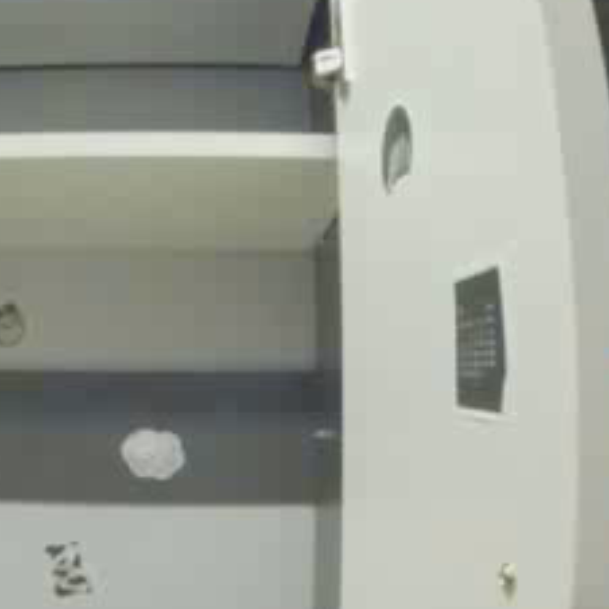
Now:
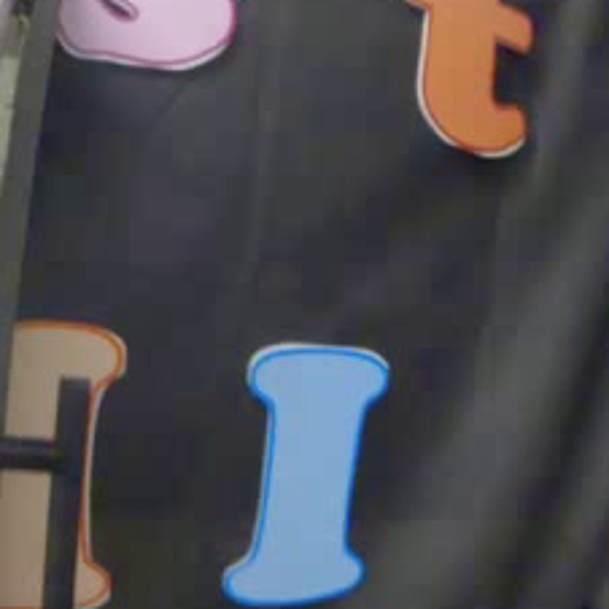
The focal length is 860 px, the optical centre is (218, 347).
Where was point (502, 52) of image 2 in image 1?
out of view
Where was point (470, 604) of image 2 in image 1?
out of view
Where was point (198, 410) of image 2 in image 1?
hidden
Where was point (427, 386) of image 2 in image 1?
out of view
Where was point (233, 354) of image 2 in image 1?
hidden
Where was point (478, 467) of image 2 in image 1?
out of view
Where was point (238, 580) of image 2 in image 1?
out of view
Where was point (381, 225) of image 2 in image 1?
out of view
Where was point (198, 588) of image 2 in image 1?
out of view
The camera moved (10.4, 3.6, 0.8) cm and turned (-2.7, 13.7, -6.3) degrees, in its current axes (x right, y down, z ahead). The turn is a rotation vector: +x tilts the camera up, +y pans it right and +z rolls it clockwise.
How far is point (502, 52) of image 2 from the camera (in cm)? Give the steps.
Match in image 1: out of view, so can't triangulate
Depth ~ 93.2 cm
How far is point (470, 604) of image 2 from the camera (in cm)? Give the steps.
Match in image 1: out of view, so can't triangulate
Depth ~ 94.8 cm
